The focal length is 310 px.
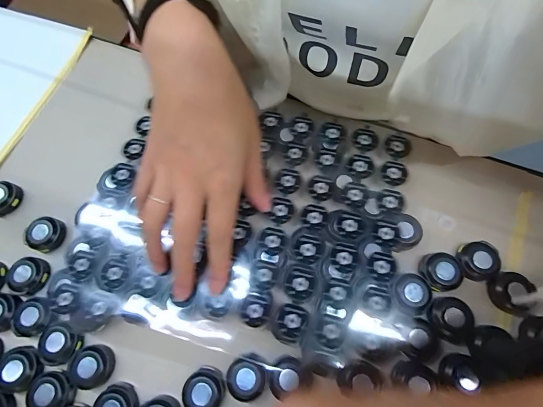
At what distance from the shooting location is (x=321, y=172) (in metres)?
0.272

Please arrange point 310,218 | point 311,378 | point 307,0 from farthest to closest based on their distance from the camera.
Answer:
1. point 310,218
2. point 311,378
3. point 307,0

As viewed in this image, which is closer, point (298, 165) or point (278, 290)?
point (278, 290)

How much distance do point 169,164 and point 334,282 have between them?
0.488ft

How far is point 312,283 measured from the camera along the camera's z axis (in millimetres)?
241

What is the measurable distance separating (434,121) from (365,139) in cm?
6.4

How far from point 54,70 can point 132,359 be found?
47.7 centimetres

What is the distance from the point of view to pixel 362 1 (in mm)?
175

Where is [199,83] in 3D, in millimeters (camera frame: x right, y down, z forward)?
(-45, -75, 196)

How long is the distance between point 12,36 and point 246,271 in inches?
19.02

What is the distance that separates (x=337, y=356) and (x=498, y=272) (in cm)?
13.8

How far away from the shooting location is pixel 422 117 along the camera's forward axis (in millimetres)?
226

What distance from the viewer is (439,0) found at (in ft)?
0.523

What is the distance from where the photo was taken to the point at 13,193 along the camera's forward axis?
0.917 feet

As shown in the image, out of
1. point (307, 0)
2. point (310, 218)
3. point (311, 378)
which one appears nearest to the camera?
point (307, 0)

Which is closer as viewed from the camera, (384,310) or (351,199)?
(384,310)

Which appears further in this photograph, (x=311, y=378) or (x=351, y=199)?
(x=351, y=199)

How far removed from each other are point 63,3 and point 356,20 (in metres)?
0.932

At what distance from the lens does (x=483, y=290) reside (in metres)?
0.250

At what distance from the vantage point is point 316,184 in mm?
268

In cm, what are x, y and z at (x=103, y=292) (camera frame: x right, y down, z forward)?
(-13.1, 7.0, 24.3)

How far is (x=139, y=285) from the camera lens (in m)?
0.245

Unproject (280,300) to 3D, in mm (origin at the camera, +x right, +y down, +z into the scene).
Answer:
(7, 74, 238)
